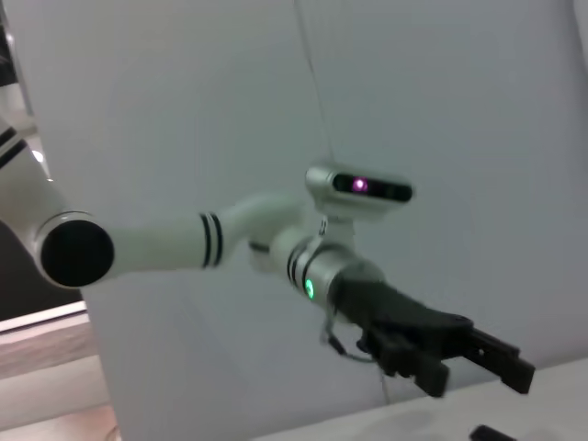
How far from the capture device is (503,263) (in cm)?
77.7

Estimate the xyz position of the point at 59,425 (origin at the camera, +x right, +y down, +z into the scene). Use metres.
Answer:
(-1.042, 0.879, 2.426)

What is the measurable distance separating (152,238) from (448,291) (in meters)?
0.441

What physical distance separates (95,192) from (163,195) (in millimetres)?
90

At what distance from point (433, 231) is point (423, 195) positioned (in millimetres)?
52

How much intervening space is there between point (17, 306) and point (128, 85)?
12.215ft

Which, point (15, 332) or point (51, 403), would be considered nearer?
point (51, 403)

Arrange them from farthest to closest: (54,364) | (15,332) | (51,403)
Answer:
(15,332)
(54,364)
(51,403)

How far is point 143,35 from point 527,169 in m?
0.551

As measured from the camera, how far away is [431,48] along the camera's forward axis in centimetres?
76.0

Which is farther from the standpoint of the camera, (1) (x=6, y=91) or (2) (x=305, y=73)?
(1) (x=6, y=91)

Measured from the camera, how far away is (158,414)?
78.8 cm

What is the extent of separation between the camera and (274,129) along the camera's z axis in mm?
764

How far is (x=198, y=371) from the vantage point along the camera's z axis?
2.559ft

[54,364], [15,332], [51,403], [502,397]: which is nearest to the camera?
[502,397]

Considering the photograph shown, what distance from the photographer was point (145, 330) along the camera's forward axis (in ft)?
2.547

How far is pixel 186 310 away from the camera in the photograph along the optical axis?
2.537 feet

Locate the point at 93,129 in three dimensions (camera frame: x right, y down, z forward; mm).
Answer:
(-278, -125, 751)

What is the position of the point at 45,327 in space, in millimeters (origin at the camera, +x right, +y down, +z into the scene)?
(-1741, 718, 3835)

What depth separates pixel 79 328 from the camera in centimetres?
371.0

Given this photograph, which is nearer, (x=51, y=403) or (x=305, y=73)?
(x=305, y=73)

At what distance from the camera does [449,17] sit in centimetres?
75.7

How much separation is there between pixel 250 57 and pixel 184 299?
1.127 ft
